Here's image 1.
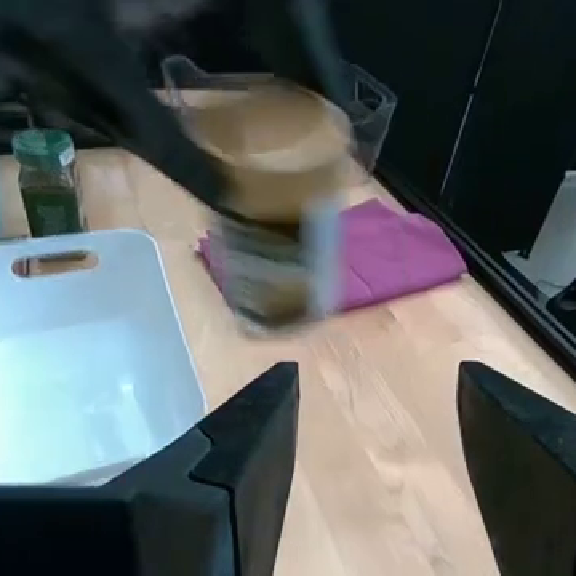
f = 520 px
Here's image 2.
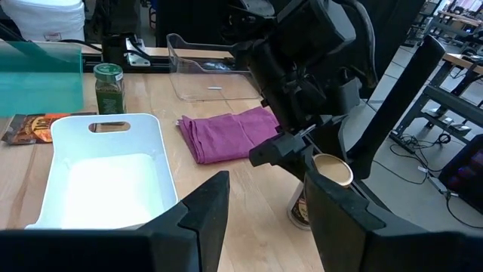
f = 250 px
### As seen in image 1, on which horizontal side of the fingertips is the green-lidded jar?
left

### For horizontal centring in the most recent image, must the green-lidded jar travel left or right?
right

